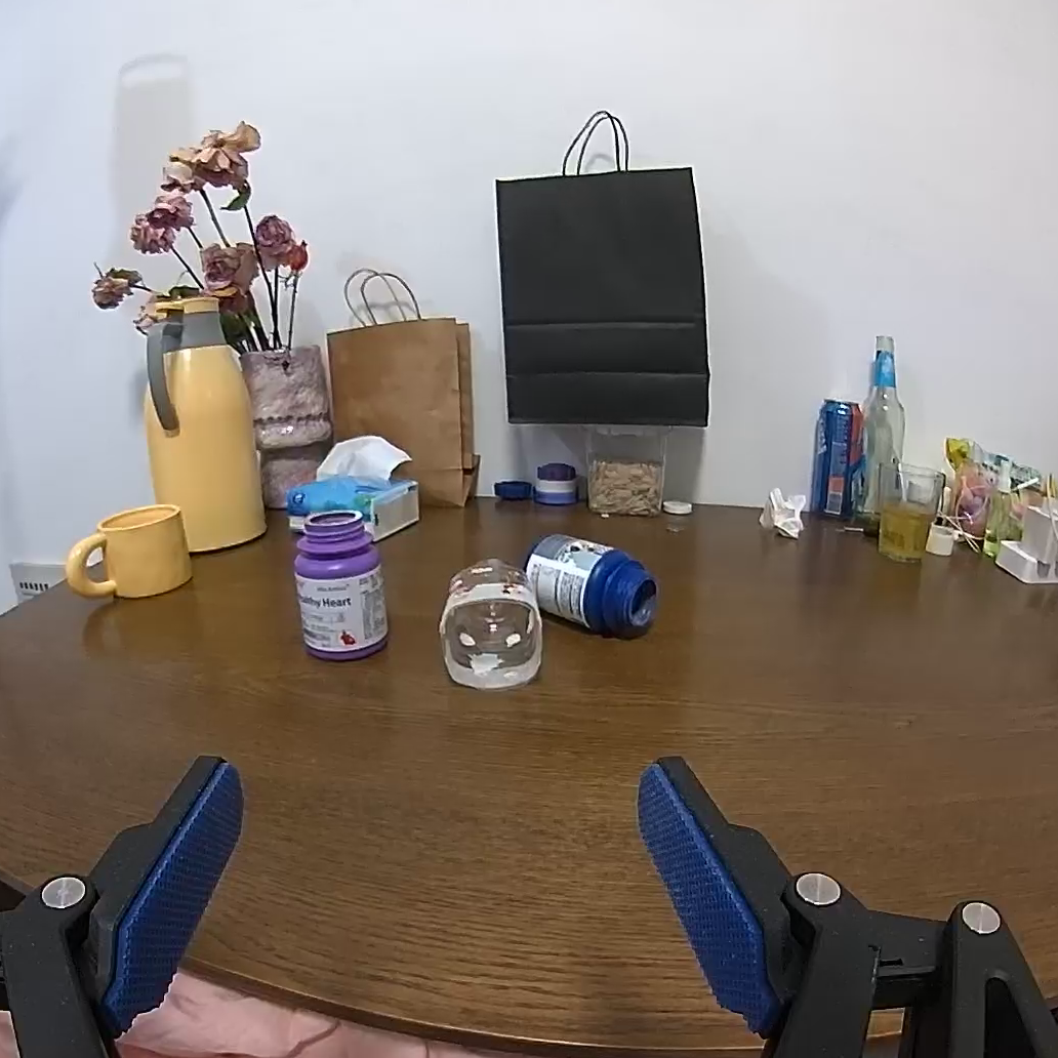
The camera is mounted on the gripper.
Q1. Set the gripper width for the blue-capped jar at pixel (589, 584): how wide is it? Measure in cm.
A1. about 6.1 cm

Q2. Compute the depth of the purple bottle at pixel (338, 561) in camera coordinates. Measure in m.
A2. about 0.423 m

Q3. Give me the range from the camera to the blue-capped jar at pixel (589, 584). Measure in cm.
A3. about 44.2 cm

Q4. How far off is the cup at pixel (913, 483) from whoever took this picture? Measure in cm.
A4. about 64.8 cm

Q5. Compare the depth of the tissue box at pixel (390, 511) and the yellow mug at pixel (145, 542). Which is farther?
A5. the tissue box

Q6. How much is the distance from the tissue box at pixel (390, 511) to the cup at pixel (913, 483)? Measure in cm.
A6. about 68.8 cm

